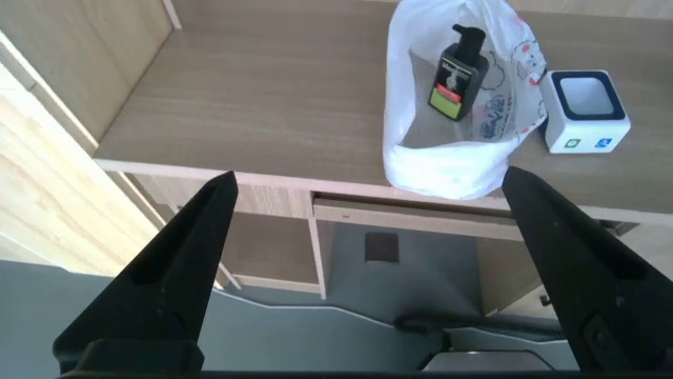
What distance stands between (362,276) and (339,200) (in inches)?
24.31

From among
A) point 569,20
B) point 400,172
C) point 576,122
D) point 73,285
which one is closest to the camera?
point 400,172

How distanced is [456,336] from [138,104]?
100.9 cm

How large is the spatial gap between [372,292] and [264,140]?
0.747m

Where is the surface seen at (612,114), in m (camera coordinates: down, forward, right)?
(-0.113, 0.472, 0.384)

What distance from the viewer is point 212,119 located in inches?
21.41

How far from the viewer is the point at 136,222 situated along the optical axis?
2.314 ft

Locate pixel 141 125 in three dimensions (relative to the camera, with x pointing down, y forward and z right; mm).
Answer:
(-108, 536, -297)

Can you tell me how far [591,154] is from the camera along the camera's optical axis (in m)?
0.508

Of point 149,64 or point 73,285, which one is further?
point 73,285

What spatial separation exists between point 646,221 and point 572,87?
20.8 cm

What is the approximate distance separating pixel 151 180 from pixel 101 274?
0.715 m

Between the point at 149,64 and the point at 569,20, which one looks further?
the point at 569,20

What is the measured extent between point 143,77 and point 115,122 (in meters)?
0.108

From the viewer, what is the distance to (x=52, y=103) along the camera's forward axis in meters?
0.450

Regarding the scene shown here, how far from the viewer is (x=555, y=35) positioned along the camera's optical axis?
668 millimetres

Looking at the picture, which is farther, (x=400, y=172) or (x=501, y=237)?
(x=501, y=237)

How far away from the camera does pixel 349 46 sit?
64.8cm

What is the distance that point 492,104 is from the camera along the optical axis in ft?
1.803

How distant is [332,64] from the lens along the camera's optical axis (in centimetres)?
61.8

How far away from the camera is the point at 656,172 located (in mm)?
491

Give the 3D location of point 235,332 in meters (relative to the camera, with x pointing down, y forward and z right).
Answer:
(0.412, 1.054, -0.298)

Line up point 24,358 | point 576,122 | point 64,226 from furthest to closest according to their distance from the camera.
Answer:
point 24,358 → point 64,226 → point 576,122
